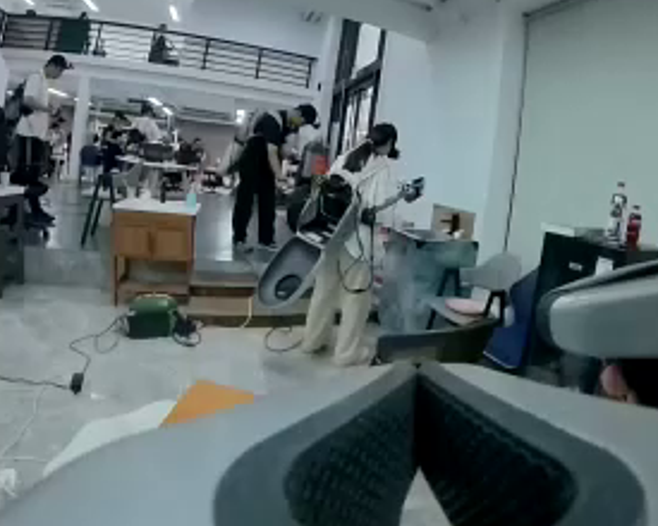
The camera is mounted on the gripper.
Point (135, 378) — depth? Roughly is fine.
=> 183 cm
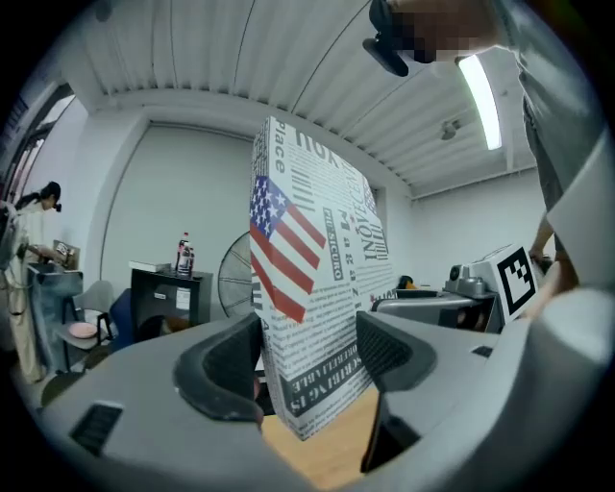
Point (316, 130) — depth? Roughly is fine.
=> 159 cm
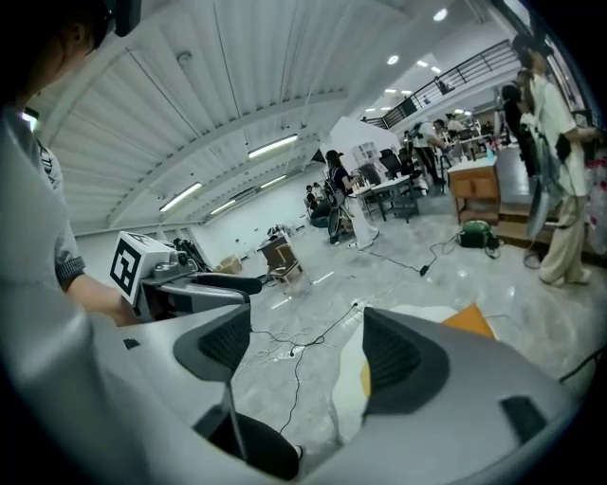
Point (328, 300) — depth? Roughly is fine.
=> 151 cm
